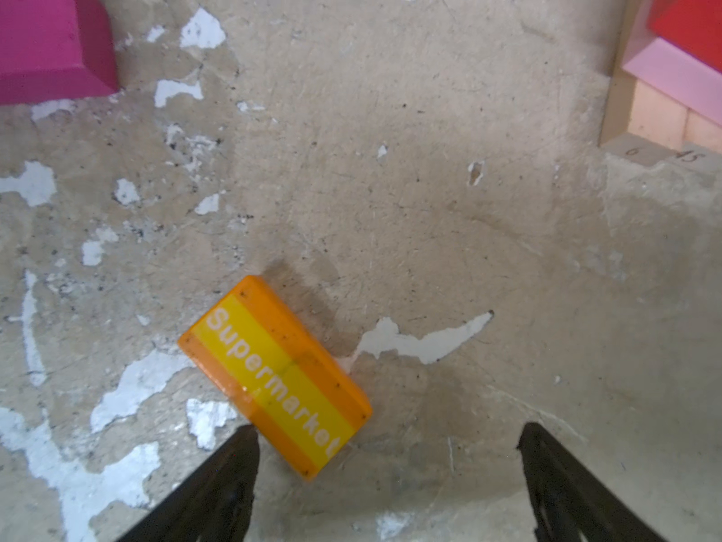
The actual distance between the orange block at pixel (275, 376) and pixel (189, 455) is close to 44 mm.
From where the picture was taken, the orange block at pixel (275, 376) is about 98 mm away.
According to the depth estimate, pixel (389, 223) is 116 mm from the camera.
